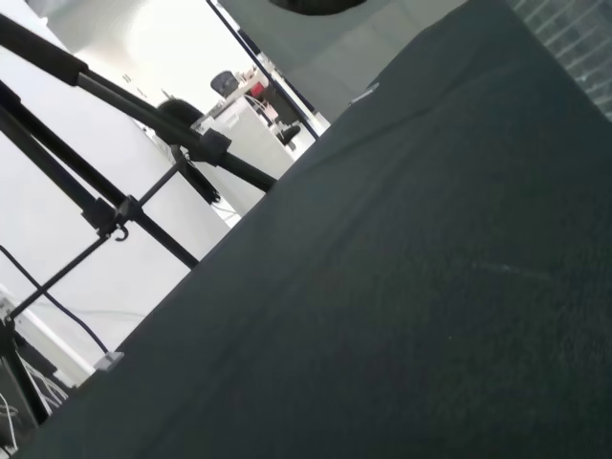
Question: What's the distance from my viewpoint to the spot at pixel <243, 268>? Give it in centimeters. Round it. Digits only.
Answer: 46

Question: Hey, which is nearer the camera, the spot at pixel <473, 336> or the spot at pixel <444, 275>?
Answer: spot at pixel <473, 336>

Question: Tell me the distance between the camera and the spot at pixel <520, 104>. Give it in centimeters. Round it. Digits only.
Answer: 34

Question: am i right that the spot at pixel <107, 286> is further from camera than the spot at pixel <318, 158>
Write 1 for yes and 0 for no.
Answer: 1

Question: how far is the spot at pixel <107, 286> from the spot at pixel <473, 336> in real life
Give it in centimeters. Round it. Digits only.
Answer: 215

